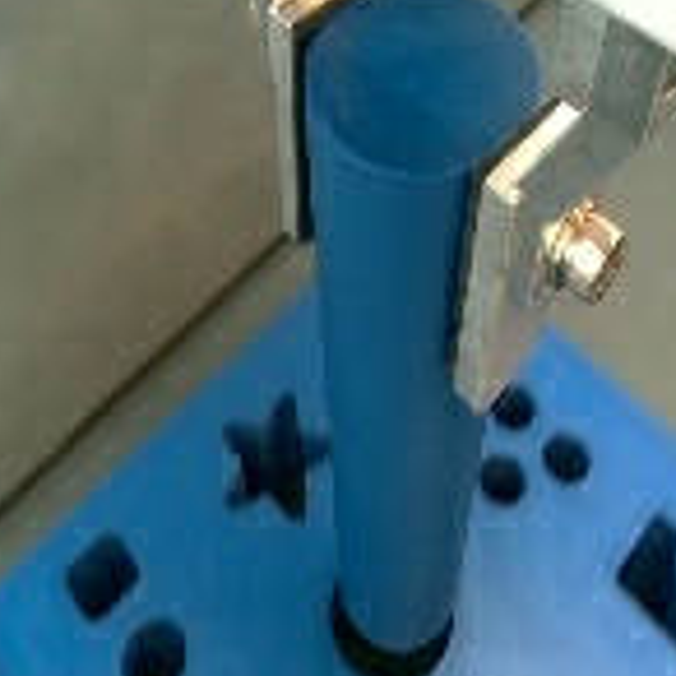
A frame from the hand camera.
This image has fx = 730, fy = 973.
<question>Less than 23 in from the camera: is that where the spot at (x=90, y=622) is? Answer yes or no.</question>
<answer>yes</answer>
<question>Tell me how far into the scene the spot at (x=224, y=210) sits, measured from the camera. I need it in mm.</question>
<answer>Roughly 386 mm from the viewpoint.</answer>
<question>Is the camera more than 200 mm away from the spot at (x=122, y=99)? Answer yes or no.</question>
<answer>yes</answer>
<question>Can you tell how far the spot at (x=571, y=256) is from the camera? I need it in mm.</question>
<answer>Maybe 115 mm.</answer>
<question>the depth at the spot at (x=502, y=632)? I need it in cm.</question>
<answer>24.1 cm or so.</answer>
